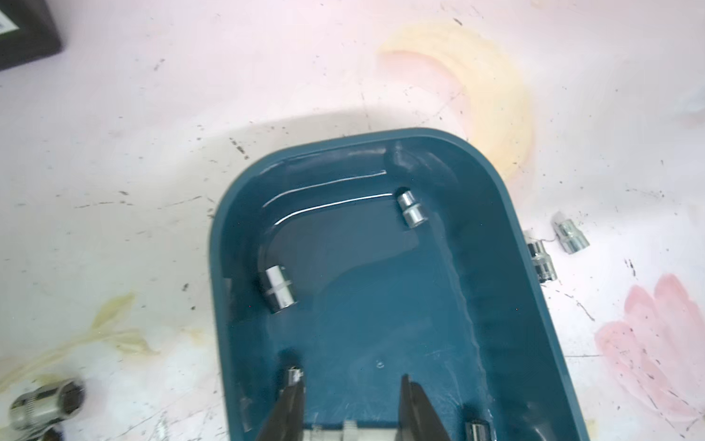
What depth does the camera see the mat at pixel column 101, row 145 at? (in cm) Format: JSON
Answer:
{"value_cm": 21.9}
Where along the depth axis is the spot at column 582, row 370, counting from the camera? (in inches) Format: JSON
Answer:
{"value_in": 9.3}
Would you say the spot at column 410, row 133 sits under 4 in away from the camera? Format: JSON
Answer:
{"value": false}
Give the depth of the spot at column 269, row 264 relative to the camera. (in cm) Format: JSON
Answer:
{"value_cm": 21.4}
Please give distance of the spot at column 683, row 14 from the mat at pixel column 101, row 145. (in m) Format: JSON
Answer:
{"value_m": 0.566}
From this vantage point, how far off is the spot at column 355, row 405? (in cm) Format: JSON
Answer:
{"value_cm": 20.4}
